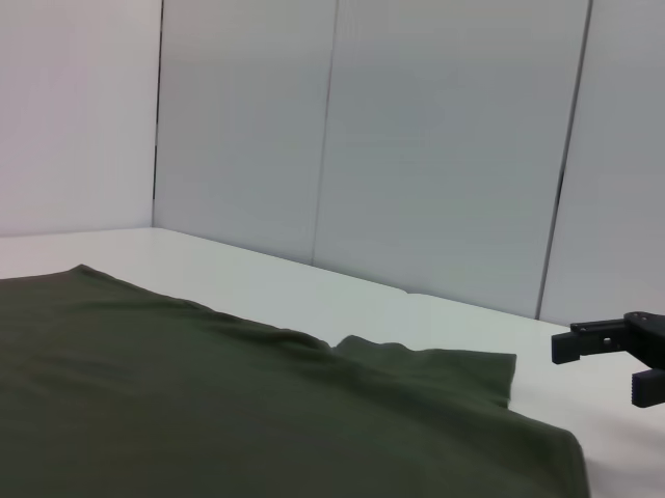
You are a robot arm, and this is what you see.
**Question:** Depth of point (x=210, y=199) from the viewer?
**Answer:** Roughly 1151 millimetres.

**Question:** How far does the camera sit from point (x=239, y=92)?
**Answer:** Roughly 1084 millimetres.

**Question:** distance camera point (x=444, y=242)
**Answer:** Roughly 902 millimetres.

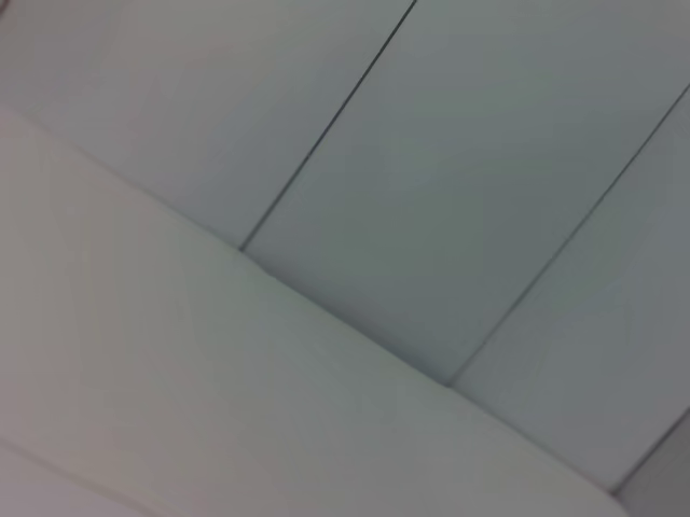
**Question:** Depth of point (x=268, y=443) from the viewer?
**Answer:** Roughly 464 millimetres.

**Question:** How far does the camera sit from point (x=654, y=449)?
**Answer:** Roughly 1066 millimetres.

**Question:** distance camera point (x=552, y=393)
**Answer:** Roughly 1019 millimetres.

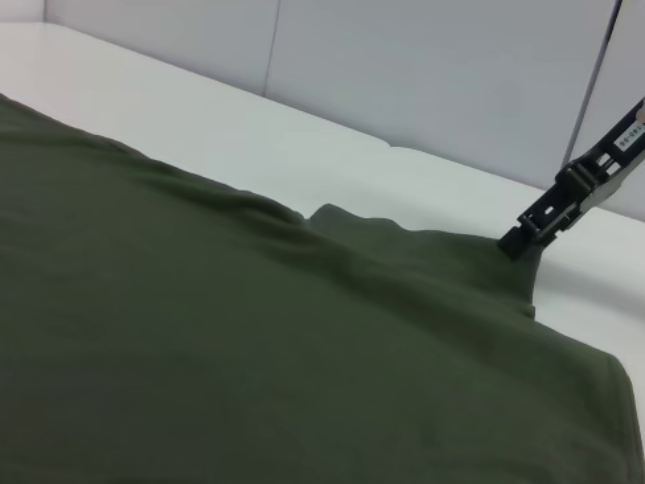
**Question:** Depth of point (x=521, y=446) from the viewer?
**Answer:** Roughly 403 millimetres.

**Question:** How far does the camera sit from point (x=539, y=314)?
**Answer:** Roughly 558 millimetres.

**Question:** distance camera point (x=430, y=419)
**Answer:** Roughly 408 millimetres.

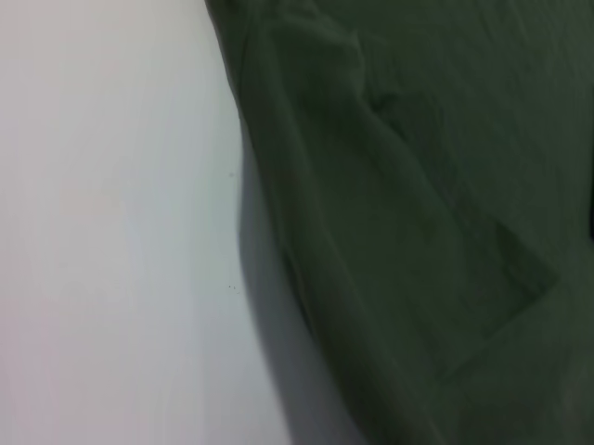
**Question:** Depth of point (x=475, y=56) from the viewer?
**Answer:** Roughly 365 millimetres.

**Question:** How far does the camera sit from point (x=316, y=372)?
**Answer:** Roughly 208 millimetres.

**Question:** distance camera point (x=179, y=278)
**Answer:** Roughly 189 millimetres.

